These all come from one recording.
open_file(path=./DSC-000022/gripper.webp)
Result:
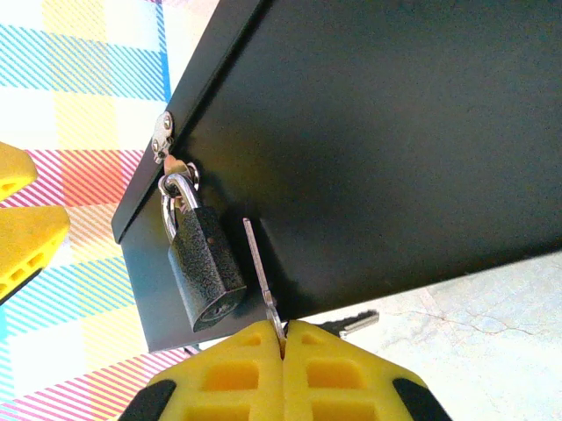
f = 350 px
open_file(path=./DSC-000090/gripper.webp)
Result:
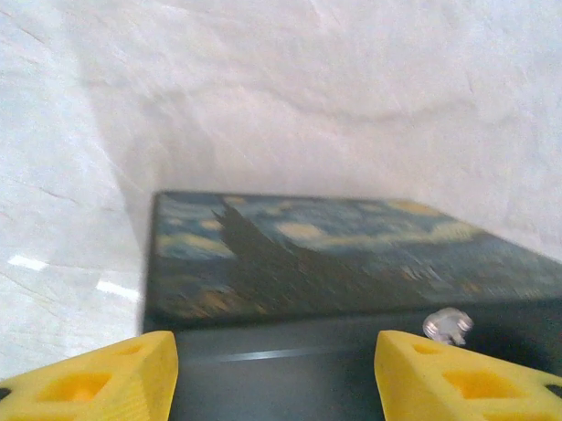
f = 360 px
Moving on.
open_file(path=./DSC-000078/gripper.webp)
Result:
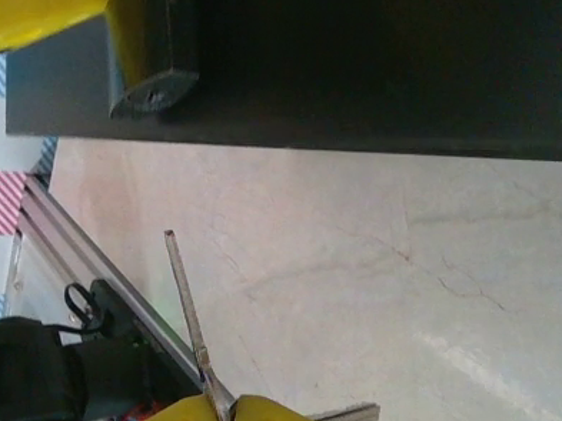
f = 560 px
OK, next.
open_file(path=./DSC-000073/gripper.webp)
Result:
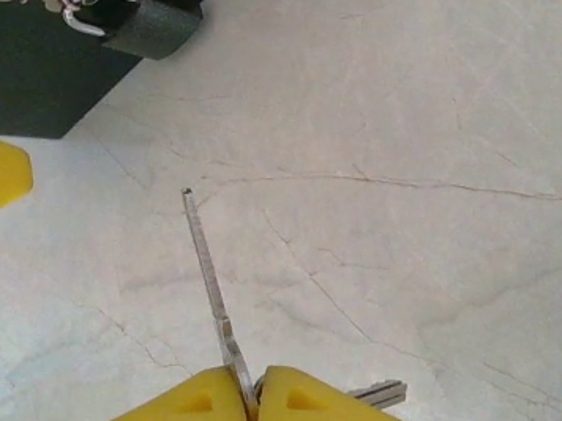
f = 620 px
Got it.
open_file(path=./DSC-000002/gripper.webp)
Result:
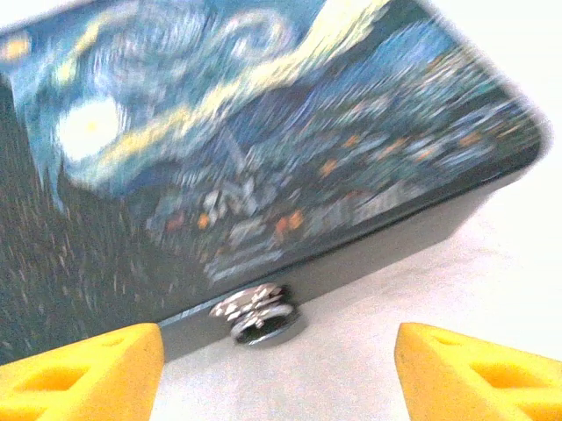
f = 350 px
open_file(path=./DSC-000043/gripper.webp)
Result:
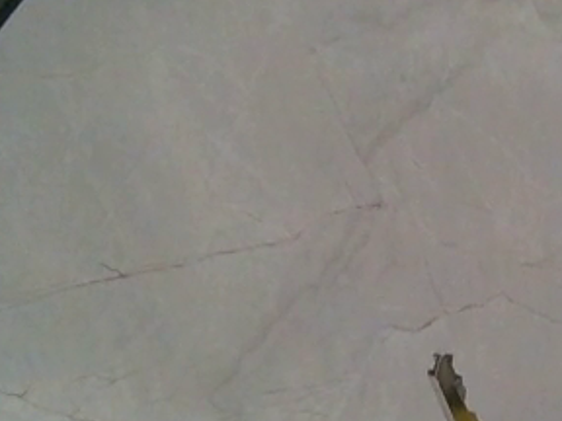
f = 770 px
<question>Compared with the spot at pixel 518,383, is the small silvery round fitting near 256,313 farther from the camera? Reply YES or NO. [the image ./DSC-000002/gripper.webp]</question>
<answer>YES.</answer>
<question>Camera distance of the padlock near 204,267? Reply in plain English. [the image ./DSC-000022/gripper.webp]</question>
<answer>About 9.8 cm.</answer>
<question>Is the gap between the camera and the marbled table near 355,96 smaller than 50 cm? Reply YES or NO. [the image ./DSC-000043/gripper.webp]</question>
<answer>YES.</answer>
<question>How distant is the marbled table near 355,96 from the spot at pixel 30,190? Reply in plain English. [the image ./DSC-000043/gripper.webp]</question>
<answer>Looks like 11.0 cm.</answer>
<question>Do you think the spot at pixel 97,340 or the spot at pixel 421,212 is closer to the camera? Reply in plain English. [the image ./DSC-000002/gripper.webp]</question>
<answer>That would be the spot at pixel 97,340.</answer>
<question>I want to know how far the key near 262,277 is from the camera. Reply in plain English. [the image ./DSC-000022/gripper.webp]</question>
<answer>I'd estimate 9.3 cm.</answer>
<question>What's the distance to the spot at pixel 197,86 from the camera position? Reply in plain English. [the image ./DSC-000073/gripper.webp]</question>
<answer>Roughly 25.0 cm.</answer>
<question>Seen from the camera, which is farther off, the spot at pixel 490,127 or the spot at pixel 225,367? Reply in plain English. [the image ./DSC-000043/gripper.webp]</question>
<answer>It would be the spot at pixel 490,127.</answer>
